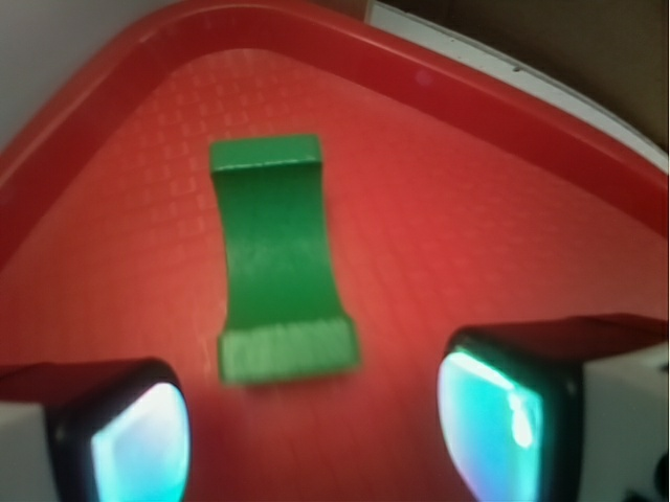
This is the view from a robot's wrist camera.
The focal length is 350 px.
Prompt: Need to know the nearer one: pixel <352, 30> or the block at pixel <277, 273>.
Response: the block at pixel <277, 273>

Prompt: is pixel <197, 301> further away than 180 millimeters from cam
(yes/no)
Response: no

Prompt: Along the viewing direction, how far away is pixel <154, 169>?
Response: 124 millimeters

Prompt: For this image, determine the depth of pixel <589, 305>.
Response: 114 millimeters

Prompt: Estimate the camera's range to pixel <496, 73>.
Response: 157 millimeters

